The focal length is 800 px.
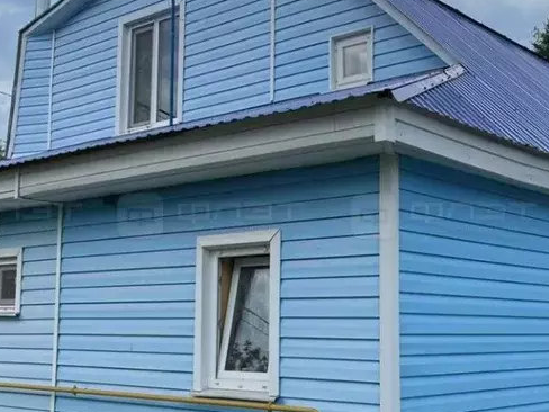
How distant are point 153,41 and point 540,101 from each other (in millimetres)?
4486

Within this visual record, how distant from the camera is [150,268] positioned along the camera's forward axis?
6.05 meters

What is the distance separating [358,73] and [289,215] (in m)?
2.84

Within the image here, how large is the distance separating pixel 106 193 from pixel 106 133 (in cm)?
323

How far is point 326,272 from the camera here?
4902mm

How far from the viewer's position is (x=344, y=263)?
15.8 ft

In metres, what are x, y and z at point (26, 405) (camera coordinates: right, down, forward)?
(-2.13, 1.72, 7.05)

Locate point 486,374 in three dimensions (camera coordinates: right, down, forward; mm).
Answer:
(1405, 1114, 5229)

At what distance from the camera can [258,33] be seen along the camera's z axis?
8.30m

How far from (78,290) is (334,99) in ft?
10.7

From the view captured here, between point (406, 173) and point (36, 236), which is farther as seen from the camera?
point (36, 236)

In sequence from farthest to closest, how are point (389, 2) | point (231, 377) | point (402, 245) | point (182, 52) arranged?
1. point (182, 52)
2. point (389, 2)
3. point (231, 377)
4. point (402, 245)

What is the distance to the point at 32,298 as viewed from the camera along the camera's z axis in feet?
23.3

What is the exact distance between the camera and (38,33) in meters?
10.6

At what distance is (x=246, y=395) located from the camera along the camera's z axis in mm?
5209

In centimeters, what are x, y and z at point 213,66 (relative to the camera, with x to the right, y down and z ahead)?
(-64, -147, 860)

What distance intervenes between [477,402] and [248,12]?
4940mm

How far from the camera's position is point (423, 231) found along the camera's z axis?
15.8ft

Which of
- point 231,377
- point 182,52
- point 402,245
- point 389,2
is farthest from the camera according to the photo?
point 182,52

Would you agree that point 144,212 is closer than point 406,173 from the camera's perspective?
No

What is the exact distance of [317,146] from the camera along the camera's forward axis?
4538 millimetres

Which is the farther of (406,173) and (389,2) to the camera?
(389,2)

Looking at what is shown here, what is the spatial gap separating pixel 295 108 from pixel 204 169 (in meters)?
1.07
